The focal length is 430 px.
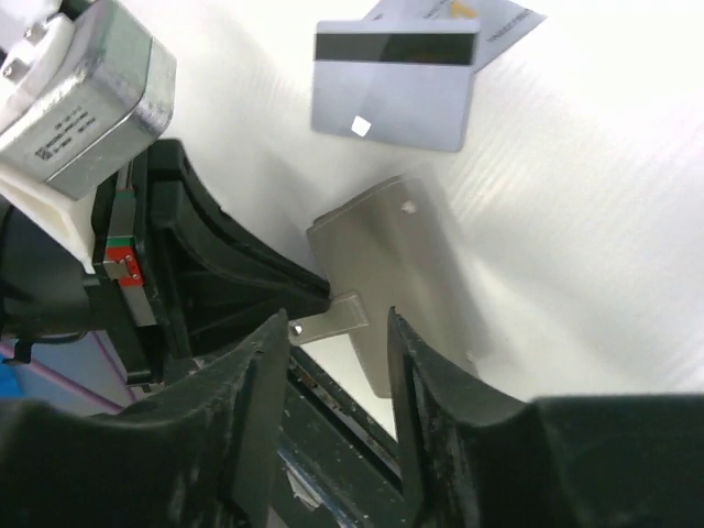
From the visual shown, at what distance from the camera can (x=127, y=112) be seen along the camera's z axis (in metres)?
0.107

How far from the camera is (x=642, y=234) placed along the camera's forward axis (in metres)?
0.164

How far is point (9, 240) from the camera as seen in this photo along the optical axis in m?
0.161

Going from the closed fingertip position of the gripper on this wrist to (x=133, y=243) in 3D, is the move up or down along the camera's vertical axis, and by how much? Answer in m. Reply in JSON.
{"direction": "up", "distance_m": 0.027}

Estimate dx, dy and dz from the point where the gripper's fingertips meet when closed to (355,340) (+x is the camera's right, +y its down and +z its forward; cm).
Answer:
(0.6, 2.1, 9.1)

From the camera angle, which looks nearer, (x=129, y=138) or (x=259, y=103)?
(x=129, y=138)

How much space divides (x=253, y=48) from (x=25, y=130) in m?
0.169

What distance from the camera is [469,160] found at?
0.193 metres

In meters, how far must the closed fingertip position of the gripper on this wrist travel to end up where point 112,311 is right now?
0.086

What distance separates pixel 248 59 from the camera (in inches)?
9.82

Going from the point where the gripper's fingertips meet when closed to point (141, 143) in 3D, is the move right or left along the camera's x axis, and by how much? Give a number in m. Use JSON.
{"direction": "left", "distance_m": 0.052}

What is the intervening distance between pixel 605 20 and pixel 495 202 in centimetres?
7.7

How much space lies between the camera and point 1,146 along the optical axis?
106mm

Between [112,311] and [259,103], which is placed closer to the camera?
[112,311]

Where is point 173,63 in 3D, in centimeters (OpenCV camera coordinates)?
(-5.4, -6.1, 12.8)

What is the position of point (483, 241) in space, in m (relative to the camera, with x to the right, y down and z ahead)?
(0.059, -0.012, 0.200)

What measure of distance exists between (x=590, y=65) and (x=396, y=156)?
89 mm

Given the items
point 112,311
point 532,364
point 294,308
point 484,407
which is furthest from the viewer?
point 294,308

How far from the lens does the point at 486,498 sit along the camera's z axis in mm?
52

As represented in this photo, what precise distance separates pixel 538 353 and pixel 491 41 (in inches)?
5.43

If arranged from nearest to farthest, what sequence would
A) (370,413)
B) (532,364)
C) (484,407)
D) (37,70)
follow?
(484,407), (37,70), (532,364), (370,413)

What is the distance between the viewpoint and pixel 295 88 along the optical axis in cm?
23.6

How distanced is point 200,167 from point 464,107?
0.621 ft

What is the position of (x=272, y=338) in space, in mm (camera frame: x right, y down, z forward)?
(-23, 20, 121)

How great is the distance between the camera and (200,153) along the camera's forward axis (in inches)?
11.55

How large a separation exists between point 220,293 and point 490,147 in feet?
0.459
